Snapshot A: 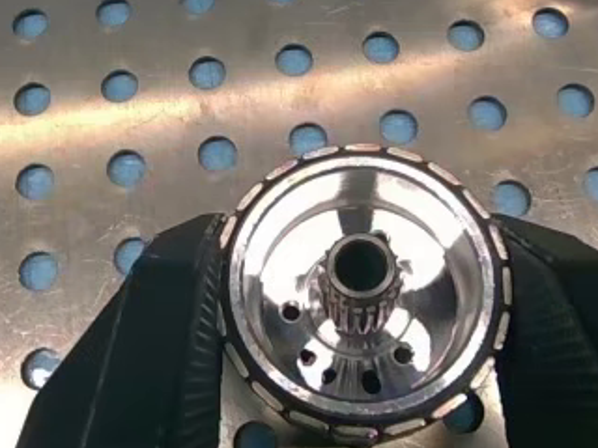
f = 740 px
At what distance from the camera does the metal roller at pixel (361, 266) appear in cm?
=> 9.2
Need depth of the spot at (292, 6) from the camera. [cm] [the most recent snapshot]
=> 15.0
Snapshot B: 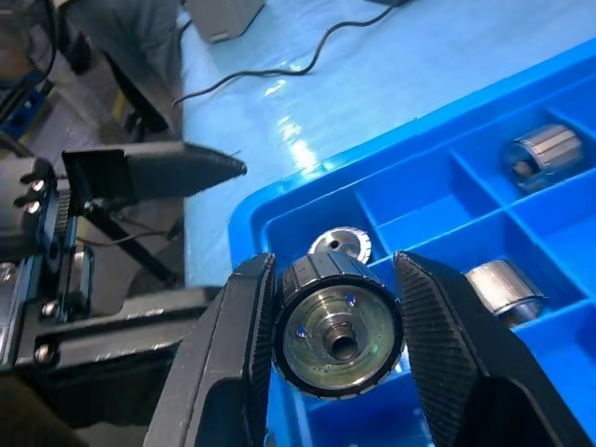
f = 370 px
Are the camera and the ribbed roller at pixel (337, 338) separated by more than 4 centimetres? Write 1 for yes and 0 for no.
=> 1
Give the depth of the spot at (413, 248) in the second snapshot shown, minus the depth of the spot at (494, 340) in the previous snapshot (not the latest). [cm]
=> 7.5
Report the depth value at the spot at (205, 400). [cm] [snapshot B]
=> 5.7
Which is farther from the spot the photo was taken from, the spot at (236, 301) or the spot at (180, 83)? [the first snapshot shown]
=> spot at (180, 83)
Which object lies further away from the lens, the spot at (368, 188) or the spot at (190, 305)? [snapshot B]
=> spot at (368, 188)
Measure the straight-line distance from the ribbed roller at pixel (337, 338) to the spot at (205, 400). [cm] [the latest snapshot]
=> 4.0
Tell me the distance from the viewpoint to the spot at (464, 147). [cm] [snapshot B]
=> 20.1
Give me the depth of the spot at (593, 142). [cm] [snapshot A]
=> 14.1
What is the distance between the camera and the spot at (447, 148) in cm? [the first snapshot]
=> 14.0
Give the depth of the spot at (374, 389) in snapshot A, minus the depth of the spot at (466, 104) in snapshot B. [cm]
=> -9.8
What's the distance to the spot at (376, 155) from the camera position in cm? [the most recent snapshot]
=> 19.1
